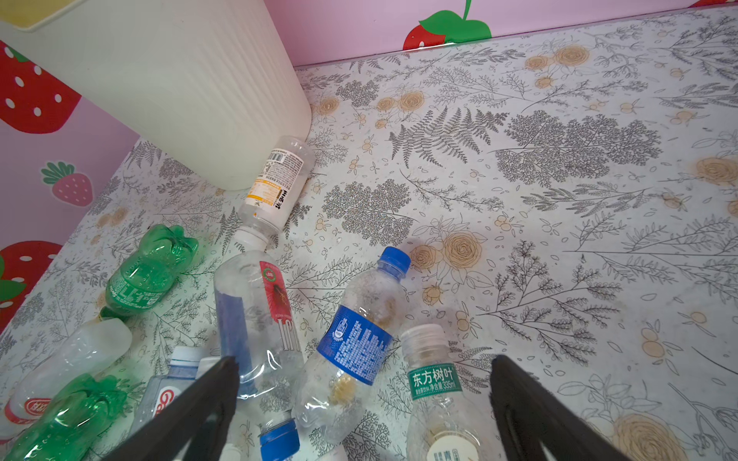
Question: Is the blue-capped Pepsi bottle too wide to grasp if the fingers open to 0.036 metres? (Y/N)
Answer: Y

Question: How should the blue-capped Pepsi bottle at (334, 391) be displaced, using the camera's left/right, up/down and forward/back directions, so that it sits where the red-lettered label at (278, 300) is?
Answer: 0.066 metres left / 0.051 metres up / 0.063 metres forward

